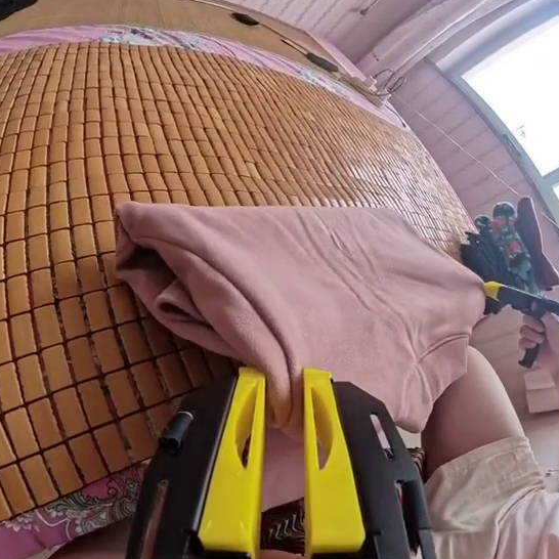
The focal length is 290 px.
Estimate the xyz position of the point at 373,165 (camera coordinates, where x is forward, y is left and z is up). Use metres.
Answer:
(0.837, -0.271, 0.356)

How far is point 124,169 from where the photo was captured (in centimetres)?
36.6

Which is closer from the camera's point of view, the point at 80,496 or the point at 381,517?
the point at 381,517

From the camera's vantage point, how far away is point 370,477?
63 millimetres

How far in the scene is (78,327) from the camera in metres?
0.240

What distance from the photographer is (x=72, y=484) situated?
0.165 m

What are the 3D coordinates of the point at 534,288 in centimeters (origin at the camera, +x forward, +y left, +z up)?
(76.1, -85.8, 3.9)

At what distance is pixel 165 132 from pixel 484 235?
39.80 inches

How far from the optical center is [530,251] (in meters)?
0.755

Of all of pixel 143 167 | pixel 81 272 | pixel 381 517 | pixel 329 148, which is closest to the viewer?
pixel 381 517

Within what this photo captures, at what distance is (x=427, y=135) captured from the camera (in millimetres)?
1918

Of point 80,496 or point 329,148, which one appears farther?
point 329,148

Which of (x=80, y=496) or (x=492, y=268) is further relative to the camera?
(x=492, y=268)

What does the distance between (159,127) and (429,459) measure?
0.741 m

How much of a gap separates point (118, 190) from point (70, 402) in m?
0.257

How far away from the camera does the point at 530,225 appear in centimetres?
75.6

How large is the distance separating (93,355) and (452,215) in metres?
1.288

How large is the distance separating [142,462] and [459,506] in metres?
0.433

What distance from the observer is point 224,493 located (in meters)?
0.059

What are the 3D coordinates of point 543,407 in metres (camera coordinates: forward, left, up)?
(1.207, -1.664, -0.657)

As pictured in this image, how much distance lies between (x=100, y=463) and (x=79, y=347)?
0.108m

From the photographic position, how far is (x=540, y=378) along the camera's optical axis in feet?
4.184

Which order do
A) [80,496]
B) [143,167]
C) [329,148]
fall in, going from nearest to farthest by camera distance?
[80,496] < [143,167] < [329,148]
